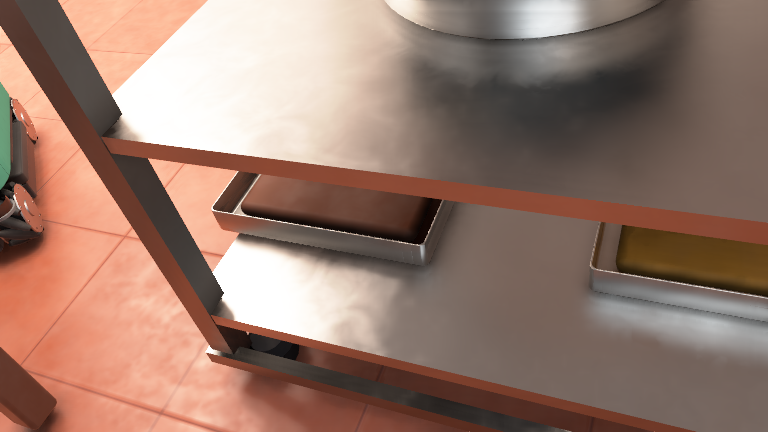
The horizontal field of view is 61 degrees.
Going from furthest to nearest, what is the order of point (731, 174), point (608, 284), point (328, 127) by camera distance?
point (608, 284), point (328, 127), point (731, 174)

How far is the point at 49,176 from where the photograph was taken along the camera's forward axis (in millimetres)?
1657

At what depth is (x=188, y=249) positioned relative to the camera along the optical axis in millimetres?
928

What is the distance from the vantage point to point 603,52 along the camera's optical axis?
0.696m

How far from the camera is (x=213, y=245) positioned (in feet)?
4.524

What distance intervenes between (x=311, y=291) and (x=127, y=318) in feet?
1.604

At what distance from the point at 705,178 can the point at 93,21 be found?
2.215 metres

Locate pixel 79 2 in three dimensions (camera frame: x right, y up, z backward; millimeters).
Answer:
(-1107, 776, -2385)

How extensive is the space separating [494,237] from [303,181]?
1.115 feet

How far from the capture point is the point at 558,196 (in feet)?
1.851

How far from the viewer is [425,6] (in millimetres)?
764

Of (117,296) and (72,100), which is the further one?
(117,296)

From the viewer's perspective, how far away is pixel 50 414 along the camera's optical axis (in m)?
1.154

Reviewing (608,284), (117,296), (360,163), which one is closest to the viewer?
(360,163)

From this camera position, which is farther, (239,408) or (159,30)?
(159,30)

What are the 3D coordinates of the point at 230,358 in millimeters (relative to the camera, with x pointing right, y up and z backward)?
(-251, -233, -1071)

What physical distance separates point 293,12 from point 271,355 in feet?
1.751

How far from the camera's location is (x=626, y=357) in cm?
83.0

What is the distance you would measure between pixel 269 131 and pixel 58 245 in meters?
0.986

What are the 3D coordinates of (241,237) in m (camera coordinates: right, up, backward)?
(-0.240, -0.036, -1.105)

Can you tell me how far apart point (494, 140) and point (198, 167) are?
109.7 centimetres

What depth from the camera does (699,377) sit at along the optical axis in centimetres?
79.5

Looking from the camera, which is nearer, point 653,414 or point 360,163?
point 360,163
